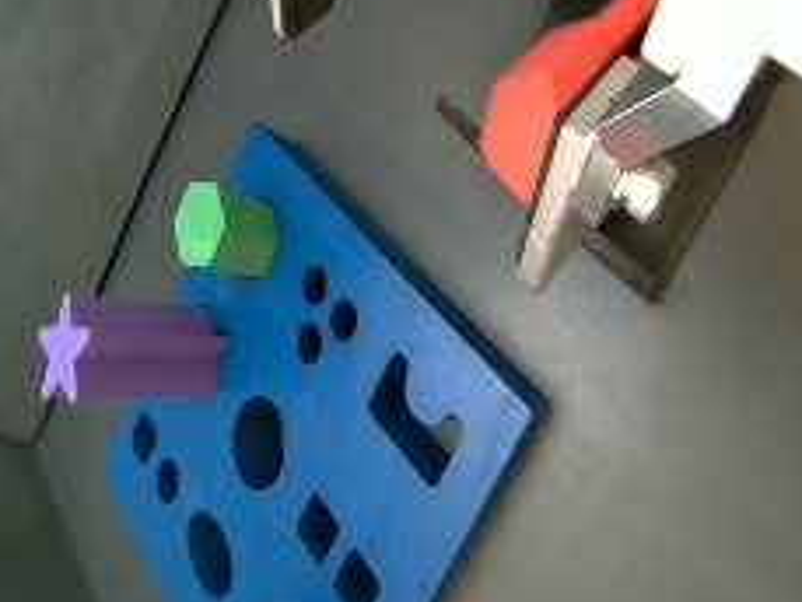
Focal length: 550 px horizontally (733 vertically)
the purple star post at pixel (96, 351) tip-to-tip length	4 inches
